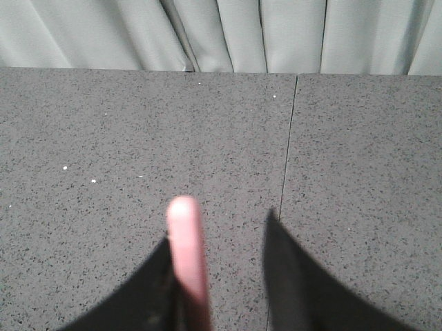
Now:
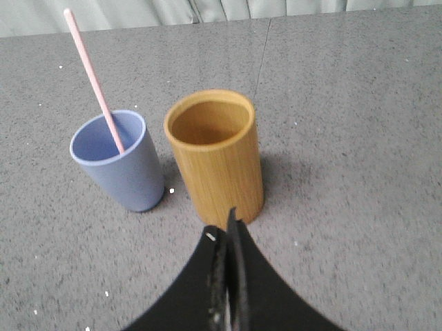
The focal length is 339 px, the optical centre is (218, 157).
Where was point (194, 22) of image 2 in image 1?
[187, 70]
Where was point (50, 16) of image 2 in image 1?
out of view
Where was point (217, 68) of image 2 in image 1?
[218, 159]
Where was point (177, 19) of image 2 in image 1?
[163, 63]
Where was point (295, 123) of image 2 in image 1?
hidden
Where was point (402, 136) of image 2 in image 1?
out of view
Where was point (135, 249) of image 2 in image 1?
out of view
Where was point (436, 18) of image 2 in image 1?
out of view
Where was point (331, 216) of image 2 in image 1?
out of view
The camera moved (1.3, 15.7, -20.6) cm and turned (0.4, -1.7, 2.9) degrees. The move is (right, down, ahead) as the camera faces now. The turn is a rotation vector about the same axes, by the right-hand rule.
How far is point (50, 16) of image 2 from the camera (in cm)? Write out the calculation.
Same point in image 1: out of view, so can't triangulate
Estimated depth: about 77.3 cm
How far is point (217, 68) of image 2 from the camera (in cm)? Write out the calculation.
Same point in image 1: (218, 159)
Lens distortion: small
Corrected for the turn = (218, 159) rotated by (-0.4, 1.7, -2.9) degrees = (228, 161)
Parallax in y = 161 - 68 = 93 px
Pixels from centre = 161 - 157 = 4 px
Depth = (focal length * move down - pixels from centre * move ahead) / parallax = (339 * 15.7 - 4 * (-20.6)) / 93 = (5322.3 - (-82.4)) / 93 = 5404.7 / 93 = 58.1 cm
